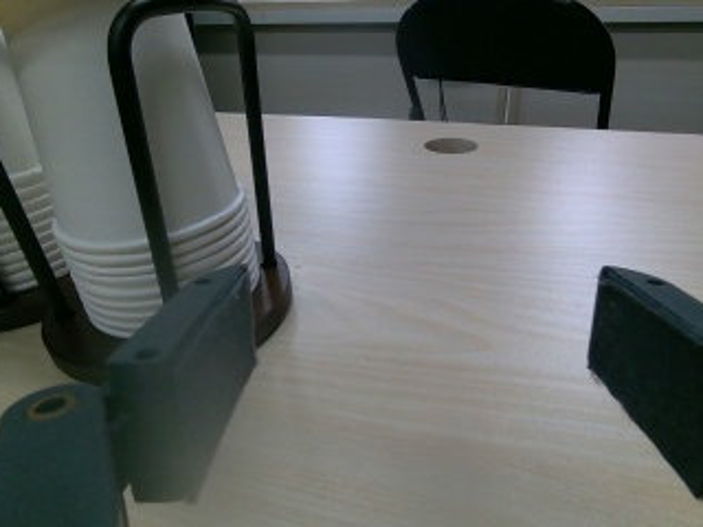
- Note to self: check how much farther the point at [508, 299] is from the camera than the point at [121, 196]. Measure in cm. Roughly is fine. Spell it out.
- Six centimetres
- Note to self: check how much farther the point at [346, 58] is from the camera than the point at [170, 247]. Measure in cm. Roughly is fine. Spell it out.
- One hundred thirty-six centimetres
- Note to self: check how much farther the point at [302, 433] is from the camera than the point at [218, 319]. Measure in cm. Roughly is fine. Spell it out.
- Eight centimetres
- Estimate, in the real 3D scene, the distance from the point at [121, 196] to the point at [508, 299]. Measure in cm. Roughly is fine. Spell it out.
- Seventeen centimetres
